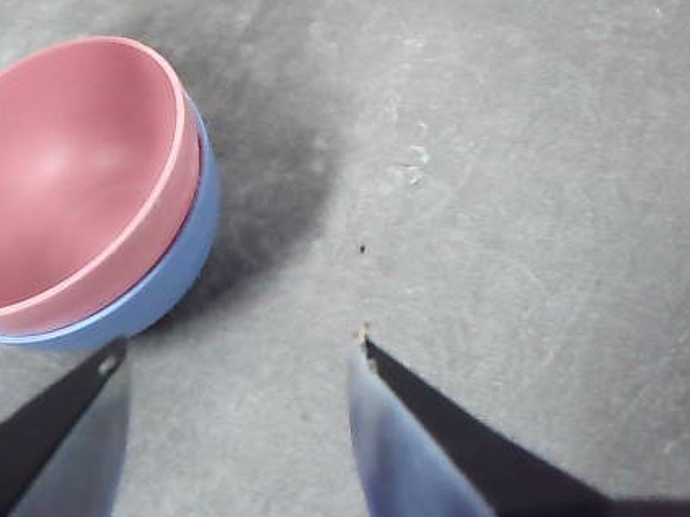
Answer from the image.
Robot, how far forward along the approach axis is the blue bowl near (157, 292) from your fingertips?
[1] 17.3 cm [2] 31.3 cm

1

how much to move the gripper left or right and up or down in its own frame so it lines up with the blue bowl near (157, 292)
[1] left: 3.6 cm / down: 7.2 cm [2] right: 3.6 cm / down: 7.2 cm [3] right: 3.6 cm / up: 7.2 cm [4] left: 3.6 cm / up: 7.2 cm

1

